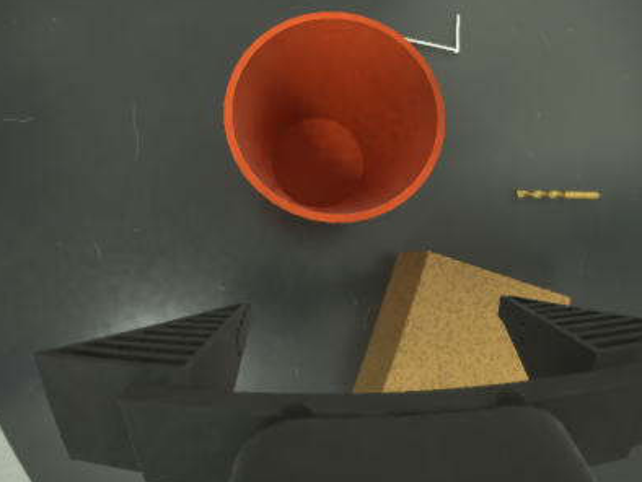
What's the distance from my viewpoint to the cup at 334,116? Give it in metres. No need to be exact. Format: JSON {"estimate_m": 0.25}
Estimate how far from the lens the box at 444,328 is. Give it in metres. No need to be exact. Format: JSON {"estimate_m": 0.20}
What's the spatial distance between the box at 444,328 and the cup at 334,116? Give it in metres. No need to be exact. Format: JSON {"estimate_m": 0.13}
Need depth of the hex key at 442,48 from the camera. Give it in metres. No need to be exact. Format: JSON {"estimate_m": 0.27}
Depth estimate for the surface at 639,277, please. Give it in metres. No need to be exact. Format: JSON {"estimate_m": 0.28}
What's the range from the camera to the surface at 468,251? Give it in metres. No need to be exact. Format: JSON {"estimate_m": 0.27}
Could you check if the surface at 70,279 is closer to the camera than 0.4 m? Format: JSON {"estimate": true}
